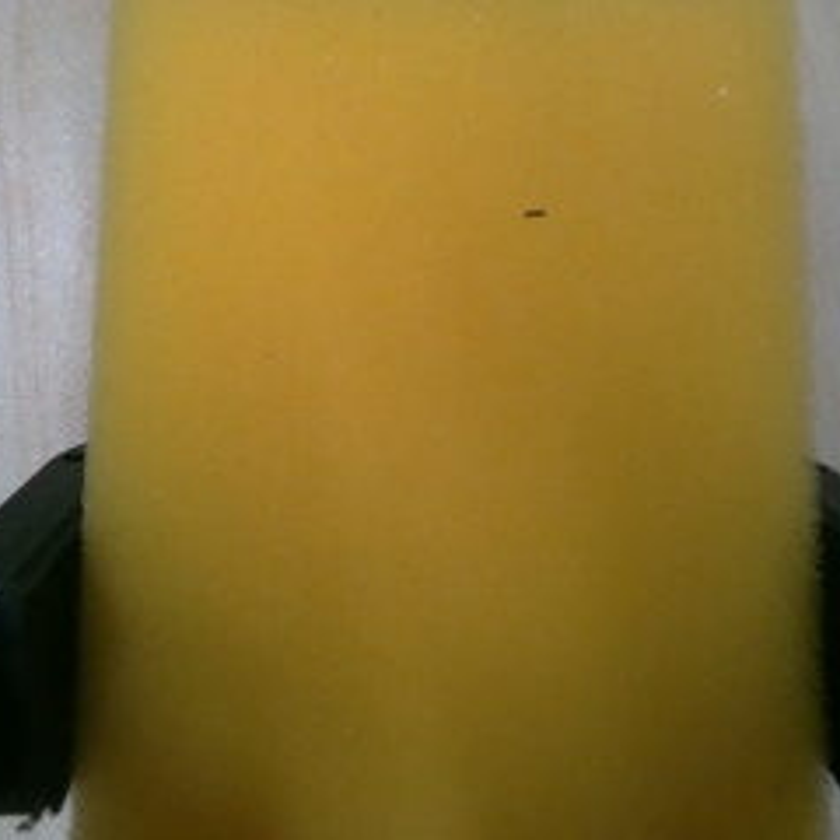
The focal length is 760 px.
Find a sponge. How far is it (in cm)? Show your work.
Position in the image: (453, 351)
Opposite edges: (92, 420), (806, 420)
Apparent span = 806 - 92 = 714 px
Real span ≈ 6.2 cm
Depth = focal length * real span / apparent span = 760 * 6.2 / 714 = 6.6 cm
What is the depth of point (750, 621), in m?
0.061
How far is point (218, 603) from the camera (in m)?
0.062
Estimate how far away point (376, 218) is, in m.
0.062
